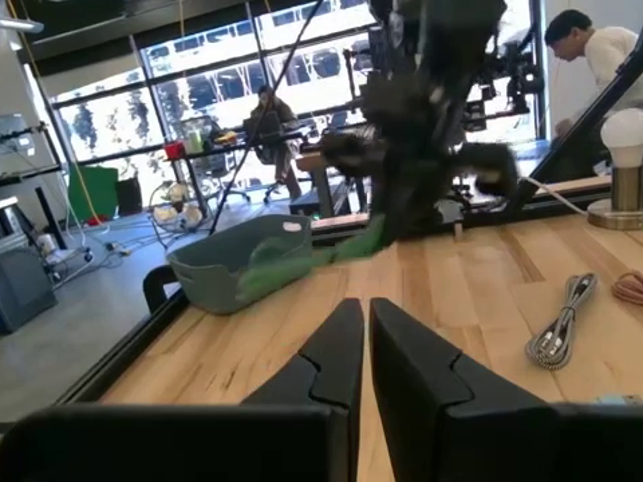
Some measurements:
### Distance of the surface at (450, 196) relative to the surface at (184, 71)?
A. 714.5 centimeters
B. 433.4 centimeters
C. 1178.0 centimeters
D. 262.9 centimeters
B. 433.4 centimeters

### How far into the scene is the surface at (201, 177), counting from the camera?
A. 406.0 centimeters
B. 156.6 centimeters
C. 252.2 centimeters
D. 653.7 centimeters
A. 406.0 centimeters

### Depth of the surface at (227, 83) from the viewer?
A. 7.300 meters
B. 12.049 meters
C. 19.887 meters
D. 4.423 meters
D. 4.423 meters

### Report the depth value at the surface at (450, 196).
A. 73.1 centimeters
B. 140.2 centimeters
A. 73.1 centimeters

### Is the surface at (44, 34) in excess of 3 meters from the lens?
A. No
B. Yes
B. Yes

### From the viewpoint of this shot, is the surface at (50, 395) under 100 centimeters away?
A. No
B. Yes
A. No

